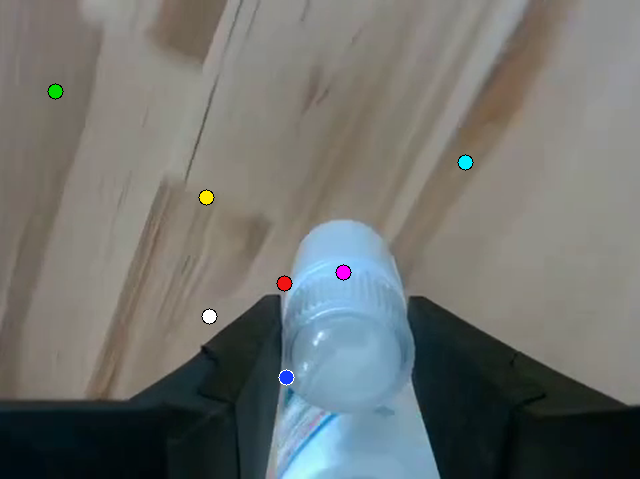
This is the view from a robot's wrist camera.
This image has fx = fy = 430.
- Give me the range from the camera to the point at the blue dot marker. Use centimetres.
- 10 cm
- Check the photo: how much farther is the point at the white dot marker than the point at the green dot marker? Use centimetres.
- 3 cm
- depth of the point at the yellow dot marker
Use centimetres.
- 16 cm
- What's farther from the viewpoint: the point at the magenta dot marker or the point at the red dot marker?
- the point at the red dot marker
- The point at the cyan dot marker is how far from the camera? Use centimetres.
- 16 cm
